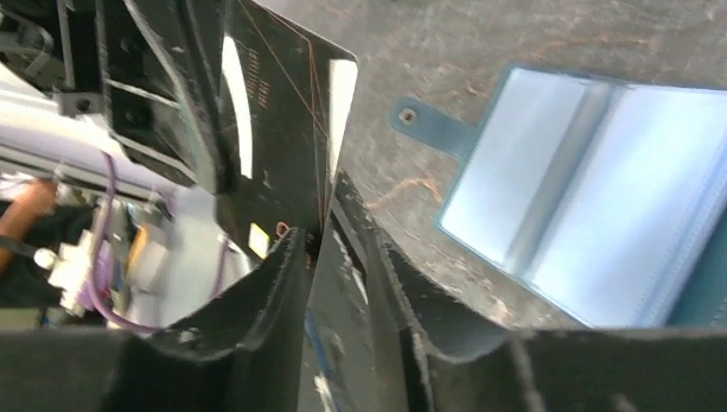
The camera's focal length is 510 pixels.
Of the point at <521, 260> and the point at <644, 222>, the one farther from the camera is the point at <521, 260>.
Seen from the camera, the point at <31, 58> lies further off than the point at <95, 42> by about 9 cm.
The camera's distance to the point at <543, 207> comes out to 24 cm.
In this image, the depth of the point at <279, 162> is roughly 15 cm.
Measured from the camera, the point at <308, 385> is 36 cm away.
